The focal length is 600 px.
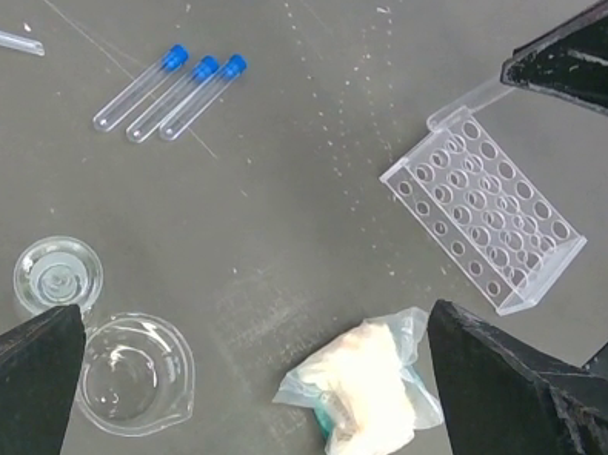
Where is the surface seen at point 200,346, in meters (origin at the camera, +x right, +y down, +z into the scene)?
(-0.063, 0.072, 0.358)

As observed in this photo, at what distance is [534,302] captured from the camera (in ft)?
1.411

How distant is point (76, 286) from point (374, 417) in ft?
0.620

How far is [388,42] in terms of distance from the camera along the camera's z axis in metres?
0.489

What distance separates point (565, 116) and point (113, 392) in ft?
1.410

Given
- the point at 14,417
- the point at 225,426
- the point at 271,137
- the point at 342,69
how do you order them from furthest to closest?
the point at 342,69 → the point at 271,137 → the point at 225,426 → the point at 14,417

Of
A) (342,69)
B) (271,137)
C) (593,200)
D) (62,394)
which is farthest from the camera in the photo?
(593,200)

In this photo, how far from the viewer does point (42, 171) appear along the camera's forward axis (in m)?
0.357

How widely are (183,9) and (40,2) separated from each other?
0.323ft

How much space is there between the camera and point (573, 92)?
323 millimetres

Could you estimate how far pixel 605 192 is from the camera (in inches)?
20.44

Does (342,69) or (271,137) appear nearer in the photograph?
(271,137)

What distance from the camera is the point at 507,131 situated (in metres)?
0.503

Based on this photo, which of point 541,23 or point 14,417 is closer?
point 14,417

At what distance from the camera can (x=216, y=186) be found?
0.395m

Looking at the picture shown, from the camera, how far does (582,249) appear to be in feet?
1.608

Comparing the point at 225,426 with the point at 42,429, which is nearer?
the point at 42,429

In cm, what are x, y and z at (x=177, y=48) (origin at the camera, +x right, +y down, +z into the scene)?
(-8.6, -12.2, 40.6)

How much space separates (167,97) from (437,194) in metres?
0.209

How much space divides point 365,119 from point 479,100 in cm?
10.9

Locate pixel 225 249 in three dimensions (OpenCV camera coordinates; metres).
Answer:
(-0.051, 0.014, 0.384)

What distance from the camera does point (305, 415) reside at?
14.48 inches

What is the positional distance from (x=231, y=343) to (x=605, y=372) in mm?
285
